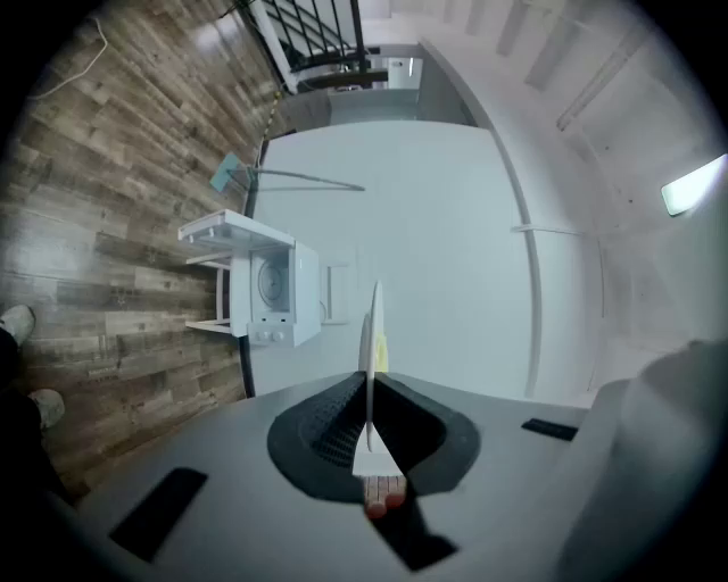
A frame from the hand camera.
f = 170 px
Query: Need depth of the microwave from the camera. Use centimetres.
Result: The microwave sits about 82.5 centimeters away.
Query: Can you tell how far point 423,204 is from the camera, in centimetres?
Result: The camera is 101.6 centimeters from point 423,204.
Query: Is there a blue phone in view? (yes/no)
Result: no
